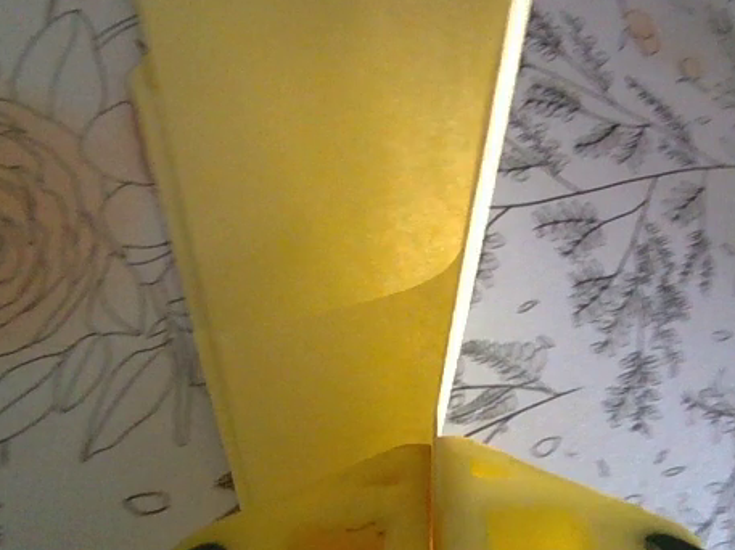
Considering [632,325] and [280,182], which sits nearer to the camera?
[280,182]

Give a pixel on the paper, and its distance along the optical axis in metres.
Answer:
(330, 160), 0.109 metres

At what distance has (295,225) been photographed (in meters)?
0.11

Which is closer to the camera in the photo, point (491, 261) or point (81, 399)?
point (81, 399)

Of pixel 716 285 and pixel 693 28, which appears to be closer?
pixel 716 285

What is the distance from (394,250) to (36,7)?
0.07m

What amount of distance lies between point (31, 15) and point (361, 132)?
0.182 ft

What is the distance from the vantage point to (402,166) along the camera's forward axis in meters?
0.11

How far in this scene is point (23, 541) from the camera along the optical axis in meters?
0.09

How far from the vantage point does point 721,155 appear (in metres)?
0.16

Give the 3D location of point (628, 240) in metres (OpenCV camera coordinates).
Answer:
(0.061, -0.008, 0.142)

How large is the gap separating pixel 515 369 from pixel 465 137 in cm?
4.7

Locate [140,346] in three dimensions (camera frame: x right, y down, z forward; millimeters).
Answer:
(-34, 11, 97)

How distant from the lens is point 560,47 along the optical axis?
0.15 meters

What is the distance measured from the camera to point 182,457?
9.6cm

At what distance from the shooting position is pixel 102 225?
0.10m

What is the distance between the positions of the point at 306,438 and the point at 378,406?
1.3 cm

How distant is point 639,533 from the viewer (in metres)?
0.06
